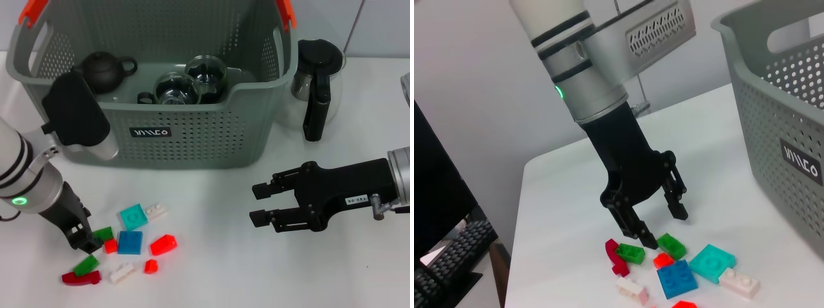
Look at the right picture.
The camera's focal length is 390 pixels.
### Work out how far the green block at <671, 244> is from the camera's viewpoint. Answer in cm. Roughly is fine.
Roughly 41 centimeters from the viewpoint.

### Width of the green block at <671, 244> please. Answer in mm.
Somewhere near 18 millimeters.

